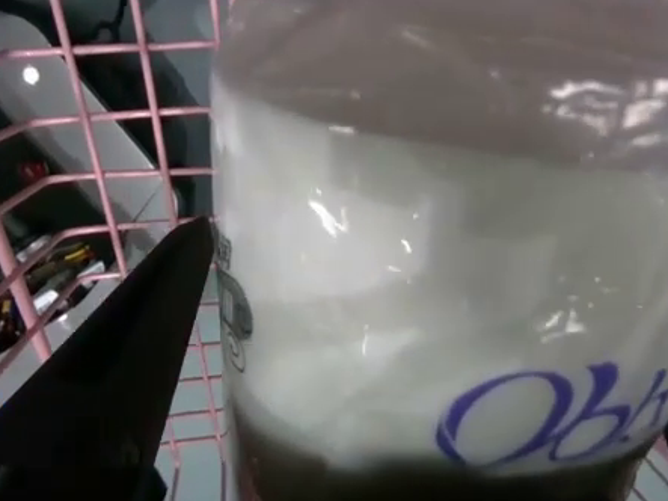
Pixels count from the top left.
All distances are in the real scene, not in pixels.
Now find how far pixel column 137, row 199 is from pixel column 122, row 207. The segment joining pixel column 122, row 207 and pixel column 137, row 199 has a length of 1.0 inches.
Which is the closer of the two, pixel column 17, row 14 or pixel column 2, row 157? Between pixel column 17, row 14 and pixel column 2, row 157, the lens is nearest to pixel column 17, row 14.
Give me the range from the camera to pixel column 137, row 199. The scene depth at pixel column 137, row 199 is 24.5 inches.
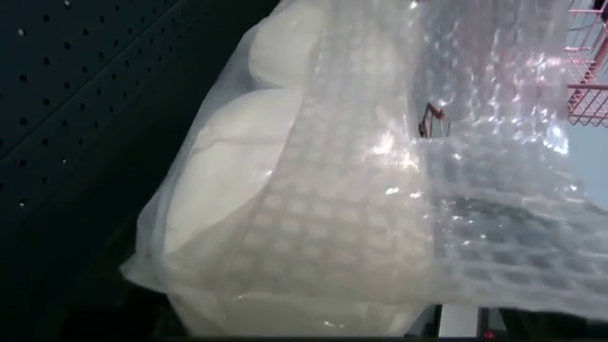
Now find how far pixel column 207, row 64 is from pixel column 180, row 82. The segment joining pixel column 180, row 82 and pixel column 207, row 64 has a length of 1.8 inches.
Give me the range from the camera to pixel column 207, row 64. The scene depth at pixel column 207, row 64 is 15.2 inches.
